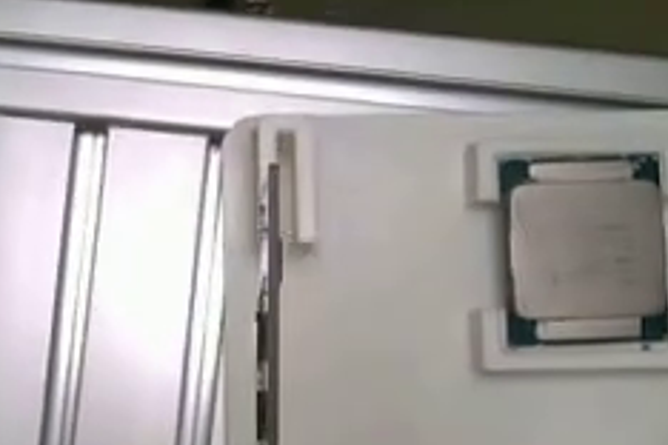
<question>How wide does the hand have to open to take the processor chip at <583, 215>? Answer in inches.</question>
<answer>Approx. 1.7 inches</answer>
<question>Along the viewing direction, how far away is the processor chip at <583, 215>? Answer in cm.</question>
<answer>Approx. 31.0 centimetres</answer>
